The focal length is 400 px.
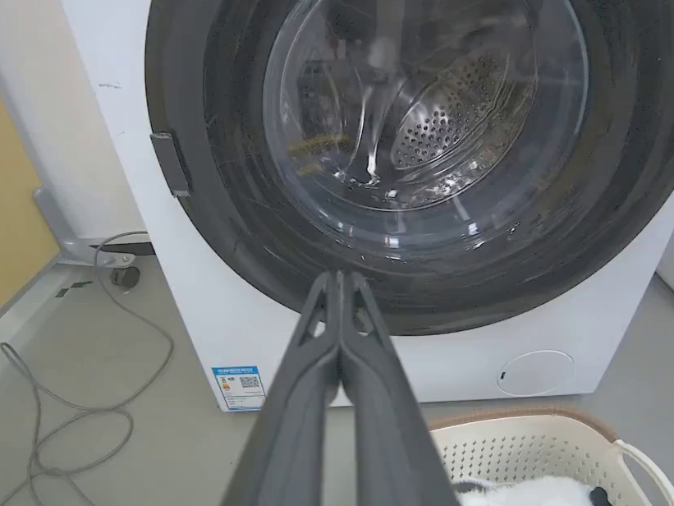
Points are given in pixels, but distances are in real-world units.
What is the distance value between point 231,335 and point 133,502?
0.304 m

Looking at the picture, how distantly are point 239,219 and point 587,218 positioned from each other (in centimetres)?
35.4

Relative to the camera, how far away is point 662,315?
772 mm

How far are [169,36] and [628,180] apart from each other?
0.424m

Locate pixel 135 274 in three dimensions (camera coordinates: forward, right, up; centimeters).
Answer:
(102.2, -51.3, -5.5)

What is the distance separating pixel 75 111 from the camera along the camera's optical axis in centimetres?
89.9

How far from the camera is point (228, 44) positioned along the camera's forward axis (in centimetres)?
32.9

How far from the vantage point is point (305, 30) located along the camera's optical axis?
350mm

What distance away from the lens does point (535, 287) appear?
0.435 m

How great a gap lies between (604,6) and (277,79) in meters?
0.278

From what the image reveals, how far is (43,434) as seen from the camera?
690 millimetres

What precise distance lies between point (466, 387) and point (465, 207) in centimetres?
29.8

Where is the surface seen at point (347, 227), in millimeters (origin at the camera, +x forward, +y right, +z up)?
(475, 11, 29)

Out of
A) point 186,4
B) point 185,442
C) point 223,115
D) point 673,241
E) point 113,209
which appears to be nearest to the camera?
point 186,4

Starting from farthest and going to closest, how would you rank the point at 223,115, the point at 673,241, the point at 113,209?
the point at 113,209 > the point at 673,241 > the point at 223,115

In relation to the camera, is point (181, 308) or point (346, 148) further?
point (181, 308)

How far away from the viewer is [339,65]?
382 mm

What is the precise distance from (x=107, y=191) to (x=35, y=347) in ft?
1.302

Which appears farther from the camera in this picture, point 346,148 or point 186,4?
point 346,148

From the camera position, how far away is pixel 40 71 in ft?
2.790

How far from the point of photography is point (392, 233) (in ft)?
1.579

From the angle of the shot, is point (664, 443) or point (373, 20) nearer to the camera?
point (373, 20)

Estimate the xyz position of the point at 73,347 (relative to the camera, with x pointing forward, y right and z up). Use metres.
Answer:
(0.865, -0.570, -0.205)
